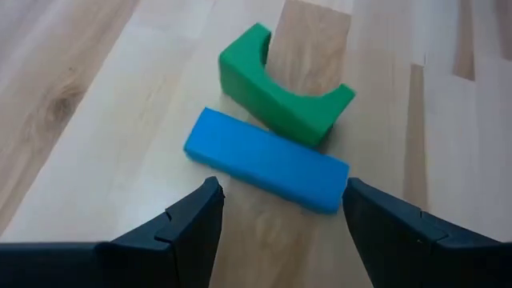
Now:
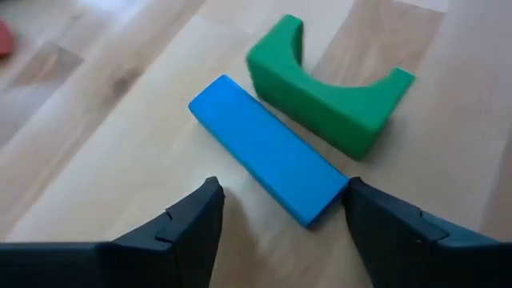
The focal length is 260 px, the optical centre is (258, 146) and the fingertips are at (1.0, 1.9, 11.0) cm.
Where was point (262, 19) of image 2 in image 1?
[204, 23]
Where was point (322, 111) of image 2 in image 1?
[283, 117]
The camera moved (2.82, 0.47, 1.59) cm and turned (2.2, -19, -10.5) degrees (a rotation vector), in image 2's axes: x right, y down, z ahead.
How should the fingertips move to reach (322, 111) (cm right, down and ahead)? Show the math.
Same point in image 1: (283, 117)
Lens distortion: small
Without the rotation = (283, 117) rotated by (-2.2, 19, 10.5) degrees = (380, 139)
Parallax in x = 380 - 322 = 58 px
Pixels from centre = 380 - 258 = 122 px
Depth = (focal length * move right - pixels from centre * move ahead) / parallax = (260 * 2.82 - 122 * 1.59) / 58 = (733.2 - 193.98) / 58 = 539.22 / 58 = 9.3 cm
Right of the camera = (x - centre x) * depth / focal length = (322 - 258) * 9.3 / 260 = 2.3 cm
Down from the camera = (y - centre y) * depth / focal length = (111 - 146) * 9.3 / 260 = -1.3 cm
From the fingertips = (right, down, depth) - fingertips = (2.3, -1.3, 9.3) - (1.0, 1.9, 11.0) = (1.3, -3.2, -1.7) cm
Would closing now pinch that exact spot? no
